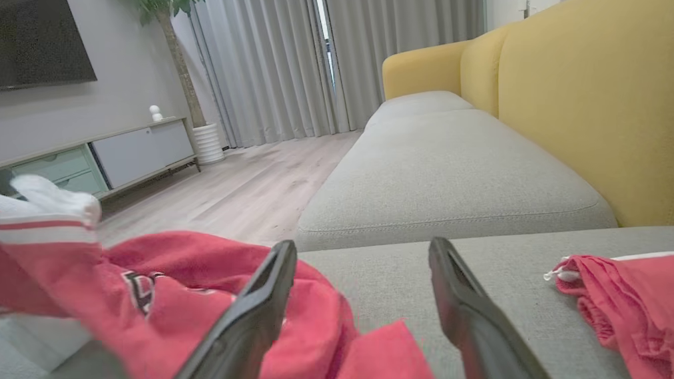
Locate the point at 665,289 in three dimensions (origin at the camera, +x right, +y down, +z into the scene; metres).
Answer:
(0.214, 0.064, 0.189)

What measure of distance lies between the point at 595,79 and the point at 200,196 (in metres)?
2.177

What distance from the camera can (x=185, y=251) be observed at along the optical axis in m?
0.281

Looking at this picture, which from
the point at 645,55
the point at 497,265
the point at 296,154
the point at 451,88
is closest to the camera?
the point at 497,265

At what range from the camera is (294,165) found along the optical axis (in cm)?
258.3

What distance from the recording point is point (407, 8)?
319.0 centimetres

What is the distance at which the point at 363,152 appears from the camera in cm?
95.9

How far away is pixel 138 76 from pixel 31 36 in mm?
871

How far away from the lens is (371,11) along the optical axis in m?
3.275

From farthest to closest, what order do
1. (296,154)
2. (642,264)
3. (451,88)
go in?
(296,154) → (451,88) → (642,264)

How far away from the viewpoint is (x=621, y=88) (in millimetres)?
498

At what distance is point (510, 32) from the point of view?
1271 millimetres

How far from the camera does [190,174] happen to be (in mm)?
3012

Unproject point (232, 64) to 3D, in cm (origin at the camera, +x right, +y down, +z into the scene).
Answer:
(-111.3, -132.7, 372.1)

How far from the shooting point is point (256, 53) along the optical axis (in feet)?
11.935

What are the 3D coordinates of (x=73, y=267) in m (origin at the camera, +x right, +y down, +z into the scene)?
(-0.165, 0.049, 0.208)

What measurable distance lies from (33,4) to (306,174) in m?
1.949

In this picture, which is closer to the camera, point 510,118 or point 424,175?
point 424,175

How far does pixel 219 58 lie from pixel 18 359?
385.8 cm

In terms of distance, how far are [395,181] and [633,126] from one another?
386 millimetres

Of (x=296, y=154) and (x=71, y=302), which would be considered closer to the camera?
(x=71, y=302)

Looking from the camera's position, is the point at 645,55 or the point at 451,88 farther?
the point at 451,88

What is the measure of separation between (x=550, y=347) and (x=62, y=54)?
2.983m
